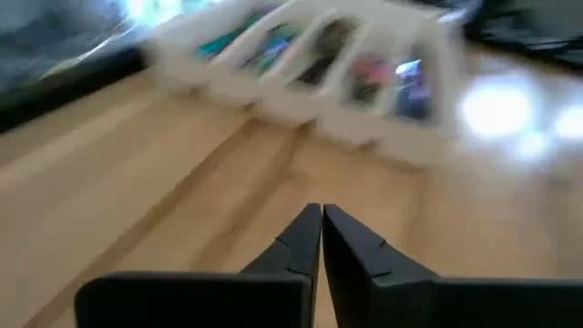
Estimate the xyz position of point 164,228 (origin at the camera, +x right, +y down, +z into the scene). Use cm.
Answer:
(-8.1, 3.8, 18.4)

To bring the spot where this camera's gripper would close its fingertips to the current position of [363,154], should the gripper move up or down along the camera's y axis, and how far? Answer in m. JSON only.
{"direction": "up", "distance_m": 0.030}

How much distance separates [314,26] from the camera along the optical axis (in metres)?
0.365

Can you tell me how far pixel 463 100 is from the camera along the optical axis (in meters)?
0.362

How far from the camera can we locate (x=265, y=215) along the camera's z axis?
20.2 centimetres

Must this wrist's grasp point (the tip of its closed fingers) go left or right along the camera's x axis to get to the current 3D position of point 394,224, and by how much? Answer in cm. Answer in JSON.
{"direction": "right", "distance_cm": 6.2}

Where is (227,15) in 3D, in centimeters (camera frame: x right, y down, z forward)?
(-8.7, -19.6, 38.1)

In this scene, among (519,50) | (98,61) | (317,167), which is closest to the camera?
(317,167)

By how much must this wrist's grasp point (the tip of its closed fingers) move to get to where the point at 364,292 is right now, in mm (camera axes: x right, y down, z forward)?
(4, 7, -49)

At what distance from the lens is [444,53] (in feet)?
1.211

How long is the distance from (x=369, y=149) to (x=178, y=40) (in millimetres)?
229

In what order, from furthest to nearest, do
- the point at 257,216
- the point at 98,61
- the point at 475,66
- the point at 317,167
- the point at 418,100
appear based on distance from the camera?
the point at 475,66, the point at 418,100, the point at 98,61, the point at 317,167, the point at 257,216

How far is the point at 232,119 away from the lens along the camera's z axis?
0.273 m

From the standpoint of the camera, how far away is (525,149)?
0.996ft

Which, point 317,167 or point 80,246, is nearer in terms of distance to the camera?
point 80,246

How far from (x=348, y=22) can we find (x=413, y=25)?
0.310 ft

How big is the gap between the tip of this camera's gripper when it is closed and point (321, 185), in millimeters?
120

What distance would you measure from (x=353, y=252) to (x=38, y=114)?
0.290m

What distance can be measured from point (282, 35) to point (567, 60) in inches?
19.82

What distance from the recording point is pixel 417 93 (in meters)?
0.342

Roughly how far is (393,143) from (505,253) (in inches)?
4.51

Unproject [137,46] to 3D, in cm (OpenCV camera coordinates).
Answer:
(-16.8, -12.8, 31.2)

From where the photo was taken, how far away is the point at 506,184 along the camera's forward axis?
0.261 meters

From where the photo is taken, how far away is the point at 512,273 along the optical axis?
0.640 ft

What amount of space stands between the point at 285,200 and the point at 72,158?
0.523 ft

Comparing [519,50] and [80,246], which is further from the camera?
[519,50]

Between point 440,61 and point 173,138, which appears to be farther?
point 440,61
